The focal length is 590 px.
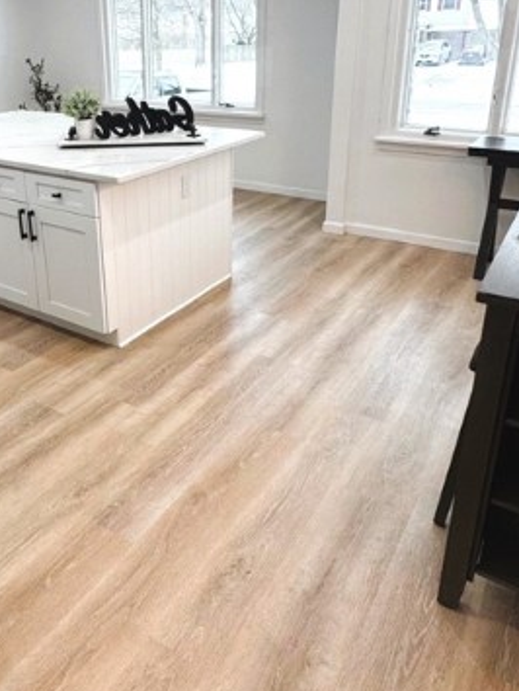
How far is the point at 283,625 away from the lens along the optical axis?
1.70 meters

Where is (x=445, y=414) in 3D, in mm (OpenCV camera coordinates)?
(706, 236, 2520)

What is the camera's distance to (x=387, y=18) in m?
3.76

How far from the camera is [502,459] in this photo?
5.64ft

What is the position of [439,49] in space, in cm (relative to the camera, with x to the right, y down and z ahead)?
(118, -199, 383)

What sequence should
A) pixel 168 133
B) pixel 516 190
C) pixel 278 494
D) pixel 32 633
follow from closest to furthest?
pixel 32 633 → pixel 278 494 → pixel 168 133 → pixel 516 190

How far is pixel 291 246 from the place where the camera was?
424 centimetres

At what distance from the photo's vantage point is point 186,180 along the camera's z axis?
9.62 ft

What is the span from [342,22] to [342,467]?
3.11 meters

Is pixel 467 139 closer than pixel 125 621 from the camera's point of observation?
No

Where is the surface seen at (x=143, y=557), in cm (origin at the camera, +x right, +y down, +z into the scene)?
(-36, 60, 183)

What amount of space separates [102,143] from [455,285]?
7.28ft

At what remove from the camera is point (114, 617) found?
1.66 metres

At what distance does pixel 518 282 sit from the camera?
1435 millimetres

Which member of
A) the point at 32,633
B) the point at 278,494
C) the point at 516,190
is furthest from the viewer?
the point at 516,190

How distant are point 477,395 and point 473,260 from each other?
9.32ft

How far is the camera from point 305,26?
4.76 meters

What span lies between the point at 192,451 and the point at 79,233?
3.58ft

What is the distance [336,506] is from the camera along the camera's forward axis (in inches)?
81.5

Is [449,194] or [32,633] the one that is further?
[449,194]

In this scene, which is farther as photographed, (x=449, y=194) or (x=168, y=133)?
(x=449, y=194)

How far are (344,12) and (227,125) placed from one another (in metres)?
1.99

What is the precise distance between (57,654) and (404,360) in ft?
6.22
